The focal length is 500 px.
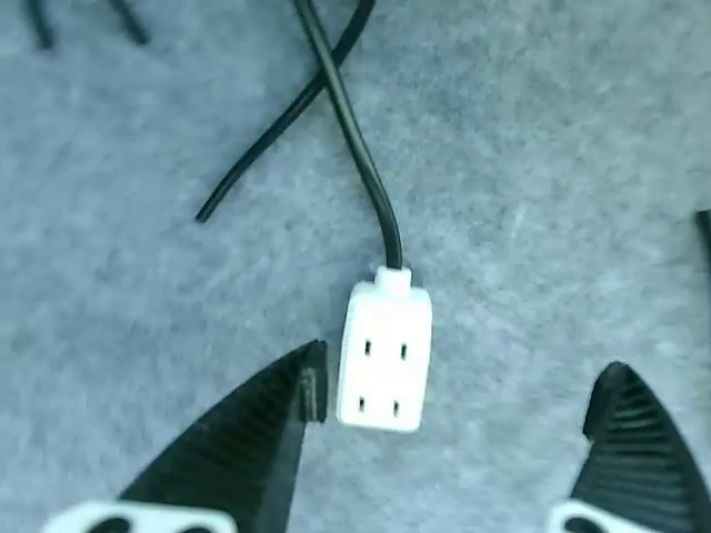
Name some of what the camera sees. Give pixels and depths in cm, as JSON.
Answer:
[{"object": "white outlet socket", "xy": [384, 356], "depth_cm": 16.5}]

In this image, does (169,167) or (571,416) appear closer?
(169,167)

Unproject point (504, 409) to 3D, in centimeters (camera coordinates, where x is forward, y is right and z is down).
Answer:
(19.2, 5.2, 5.5)

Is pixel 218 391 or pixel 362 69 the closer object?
pixel 362 69

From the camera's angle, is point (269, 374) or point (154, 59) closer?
point (269, 374)

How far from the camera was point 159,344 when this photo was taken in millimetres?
185

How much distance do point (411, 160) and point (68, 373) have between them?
0.149 m

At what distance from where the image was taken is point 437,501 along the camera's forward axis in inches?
8.17

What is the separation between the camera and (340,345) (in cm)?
18.5

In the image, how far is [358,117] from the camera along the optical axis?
0.515 feet

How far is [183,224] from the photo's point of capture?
0.556 feet

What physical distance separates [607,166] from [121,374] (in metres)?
0.186

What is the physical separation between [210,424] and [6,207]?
12.7cm

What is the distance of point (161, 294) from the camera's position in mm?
178

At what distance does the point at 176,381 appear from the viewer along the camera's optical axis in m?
0.190

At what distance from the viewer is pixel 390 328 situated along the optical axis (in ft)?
0.534

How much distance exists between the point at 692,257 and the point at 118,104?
195 millimetres

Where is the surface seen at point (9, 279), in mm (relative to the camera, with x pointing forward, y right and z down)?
(176, -126, 4)
